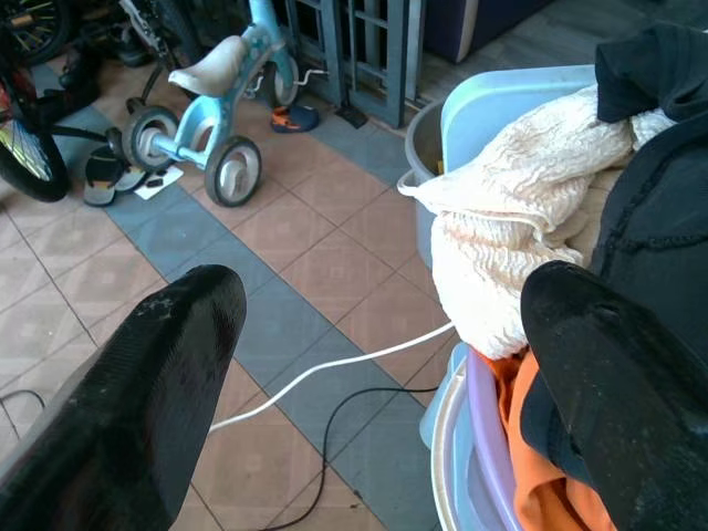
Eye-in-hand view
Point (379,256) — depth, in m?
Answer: 1.019 metres or so.
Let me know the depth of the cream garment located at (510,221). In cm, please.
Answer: It's roughly 23.1 centimetres from the lens.
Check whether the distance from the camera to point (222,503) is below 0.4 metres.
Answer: no
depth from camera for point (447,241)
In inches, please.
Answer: Roughly 9.5 inches from the viewpoint.
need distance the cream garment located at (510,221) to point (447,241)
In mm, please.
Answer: Close to 34 millimetres.
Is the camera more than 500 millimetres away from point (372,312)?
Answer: yes
